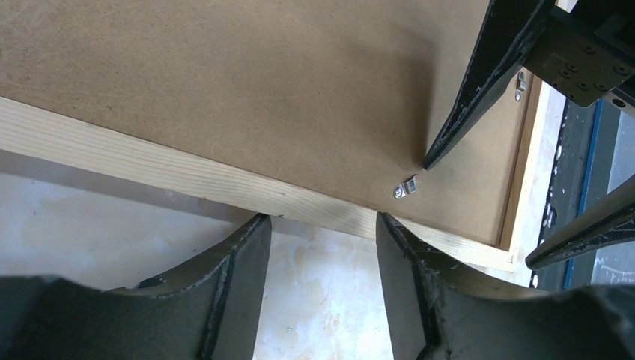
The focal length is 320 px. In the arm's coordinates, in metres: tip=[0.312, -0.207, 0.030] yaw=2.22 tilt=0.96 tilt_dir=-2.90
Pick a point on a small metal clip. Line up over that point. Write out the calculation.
Small metal clip: at (406, 187)
Spot straight below the gripper: (321, 221)
Offset right in the image ≈ 0.062 m
Offset up in the image ≈ 0.014 m
Image right, in the arm's axes = (cos(yaw), sin(yaw)) = (cos(2.22), sin(2.22)) = (-0.605, 0.797)
Image up, in the arm's axes = (-sin(yaw), cos(yaw)) = (-0.797, -0.605)
Move = offset right · image right + offset up · image up = 0.062 · (-0.605, 0.797) + 0.014 · (-0.797, -0.605) = (-0.049, 0.041) m
Target = tip + move = (0.312, -0.207) + (-0.049, 0.041) = (0.263, -0.166) m
Length of the move = √((-0.049)² + 0.041²) = 0.064 m
Lined up to begin with (within 0.02 m)? 0.064 ≥ 0.02, so no
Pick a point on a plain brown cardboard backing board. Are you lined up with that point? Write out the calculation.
Plain brown cardboard backing board: at (298, 89)
Spot straight below the gripper: (321, 221)
Offset right in the image ≈ -0.009 m
Offset up in the image ≈ 0.061 m
Image right, in the arm's axes = (cos(yaw), sin(yaw)) = (cos(2.22), sin(2.22)) = (-0.605, 0.797)
Image up, in the arm's axes = (-sin(yaw), cos(yaw)) = (-0.797, -0.605)
Move = offset right · image right + offset up · image up = -0.009 · (-0.605, 0.797) + 0.061 · (-0.797, -0.605) = (-0.043, -0.044) m
Target = tip + move = (0.312, -0.207) + (-0.043, -0.044) = (0.269, -0.251) m
Length of the move = √((-0.043)² + (-0.044)²) = 0.062 m
Lined up (within 0.02 m)? 0.062 ≥ 0.02, so no
